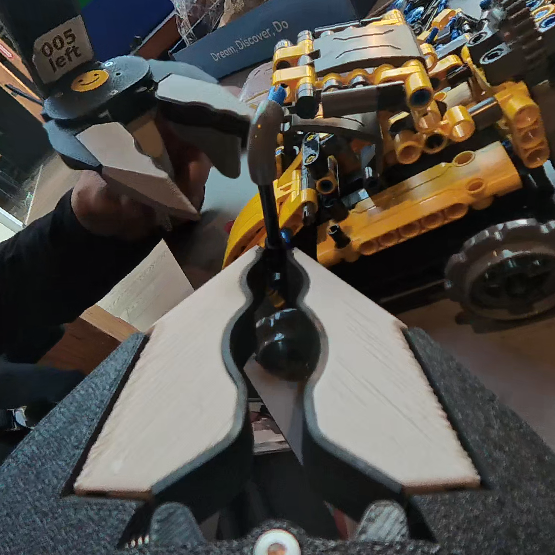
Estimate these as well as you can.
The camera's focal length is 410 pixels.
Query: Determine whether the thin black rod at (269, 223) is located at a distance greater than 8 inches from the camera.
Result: no
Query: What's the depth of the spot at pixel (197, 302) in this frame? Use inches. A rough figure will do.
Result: around 4 inches
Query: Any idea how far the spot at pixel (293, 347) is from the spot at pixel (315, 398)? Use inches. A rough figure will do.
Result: around 3 inches
